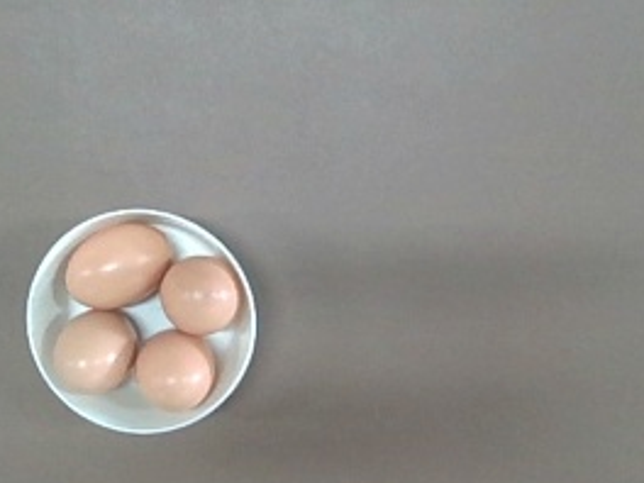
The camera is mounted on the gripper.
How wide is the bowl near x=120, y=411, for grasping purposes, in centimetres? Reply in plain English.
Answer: A gripper closing on the bowl near x=120, y=411 needs an opening of about 12.0 centimetres.
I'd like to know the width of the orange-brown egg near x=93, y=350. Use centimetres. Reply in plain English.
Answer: The span of the orange-brown egg near x=93, y=350 from edge to edge is 4.2 centimetres.
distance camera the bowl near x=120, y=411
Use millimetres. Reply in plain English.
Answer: The distance from the camera to the bowl near x=120, y=411 is 502 millimetres.
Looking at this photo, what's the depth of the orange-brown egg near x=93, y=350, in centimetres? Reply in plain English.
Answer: In this image, the depth of the orange-brown egg near x=93, y=350 is roughly 48.9 centimetres.
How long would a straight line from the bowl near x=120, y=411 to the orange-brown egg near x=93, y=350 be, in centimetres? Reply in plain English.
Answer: The 3D distance between the bowl near x=120, y=411 and the orange-brown egg near x=93, y=350 comes to 3.8 centimetres.
